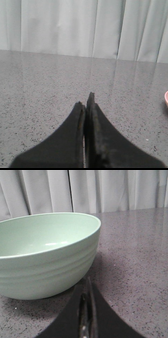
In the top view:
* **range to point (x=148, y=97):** 42.0 cm
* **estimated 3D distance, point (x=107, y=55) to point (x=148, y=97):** 40.3 cm
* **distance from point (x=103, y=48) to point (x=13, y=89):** 48.0 cm
